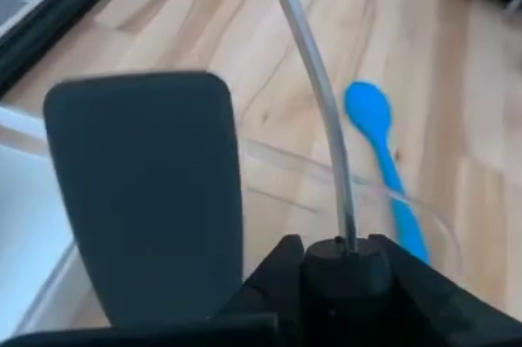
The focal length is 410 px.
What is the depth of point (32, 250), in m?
0.241
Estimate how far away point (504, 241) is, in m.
0.336
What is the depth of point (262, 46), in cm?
38.9
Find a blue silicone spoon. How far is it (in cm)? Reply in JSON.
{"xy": [365, 99], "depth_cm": 38.1}
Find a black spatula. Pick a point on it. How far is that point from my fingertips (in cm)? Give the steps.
Where the fingertips would meet: pixel (348, 255), depth ≈ 11.0 cm
Black spatula: pixel (140, 128), depth ≈ 17.7 cm
Ahead = object depth - fingertip depth = 17.7 - 11.0 = 6.7 cm
Right of the fingertips ≈ -8.4 cm
Down from the fingertips ≈ -4.3 cm
Total distance = √(ahead² + right² + down²) = √(6.7² + (-8.4)² + (-4.3)²) = 11.6 cm
